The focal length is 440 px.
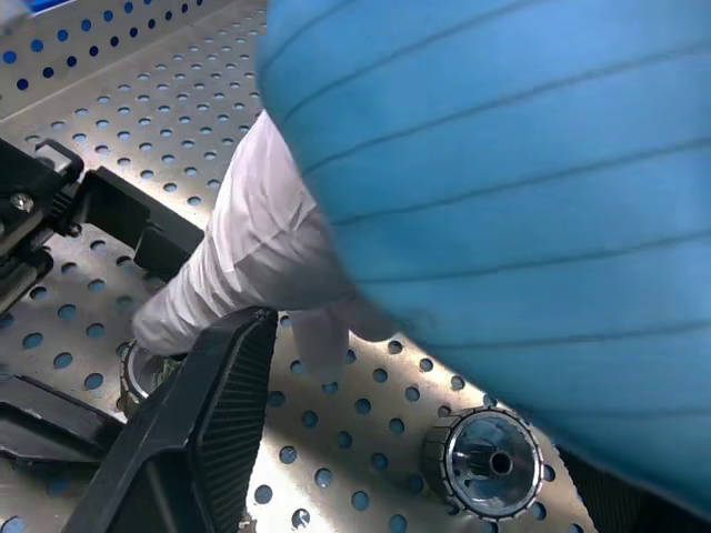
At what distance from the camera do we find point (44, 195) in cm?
12.3

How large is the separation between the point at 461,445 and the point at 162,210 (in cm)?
14.0

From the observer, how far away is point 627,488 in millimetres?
65

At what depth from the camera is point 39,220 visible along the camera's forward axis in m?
0.124

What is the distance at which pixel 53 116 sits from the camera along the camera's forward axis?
0.818ft

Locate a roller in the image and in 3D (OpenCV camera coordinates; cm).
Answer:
(482, 461), at (4.8, 7.1, 16.0)

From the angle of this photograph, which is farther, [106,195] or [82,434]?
[106,195]

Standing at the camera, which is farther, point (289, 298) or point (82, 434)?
point (82, 434)

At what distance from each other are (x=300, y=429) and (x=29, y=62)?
0.816 ft

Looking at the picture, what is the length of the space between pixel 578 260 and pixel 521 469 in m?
0.149

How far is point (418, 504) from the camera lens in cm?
16.7

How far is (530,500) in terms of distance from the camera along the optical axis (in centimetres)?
15.8

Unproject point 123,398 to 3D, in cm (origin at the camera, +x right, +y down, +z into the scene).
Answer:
(-8.2, 4.8, 15.9)

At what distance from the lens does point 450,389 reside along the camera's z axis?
196 mm

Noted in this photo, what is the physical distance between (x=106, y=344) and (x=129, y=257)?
0.146 ft

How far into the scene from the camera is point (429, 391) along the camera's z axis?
193mm

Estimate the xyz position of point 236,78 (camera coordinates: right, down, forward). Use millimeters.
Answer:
(-78, -129, 299)
